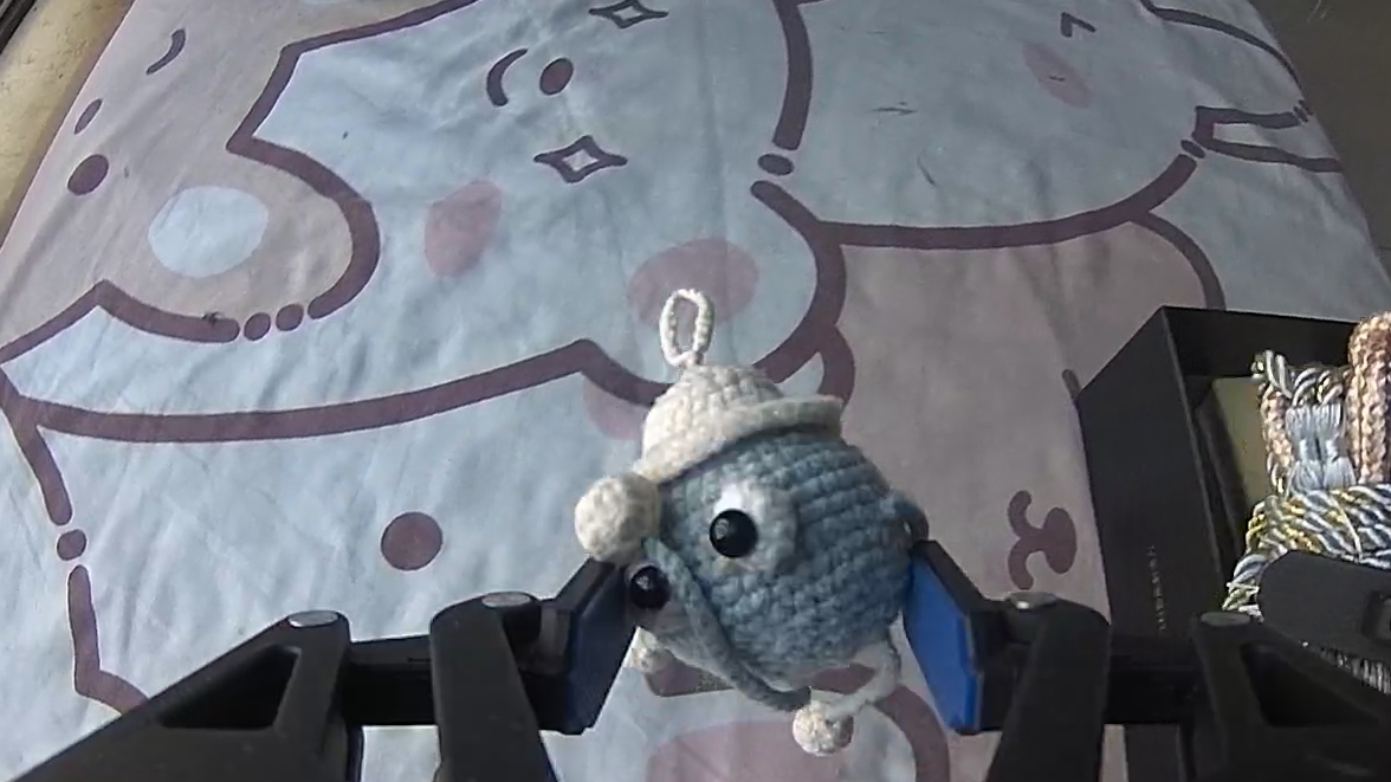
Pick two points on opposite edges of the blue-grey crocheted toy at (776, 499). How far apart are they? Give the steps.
Real size: about 4.9 cm
Edge pixels: (693, 665), (829, 397)
Size in the image = sqrt((829 - 693)^2 + (665 - 397)^2) = 301 px
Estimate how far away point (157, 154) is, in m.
0.332
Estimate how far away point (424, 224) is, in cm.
32.4
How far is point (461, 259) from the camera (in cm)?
32.1
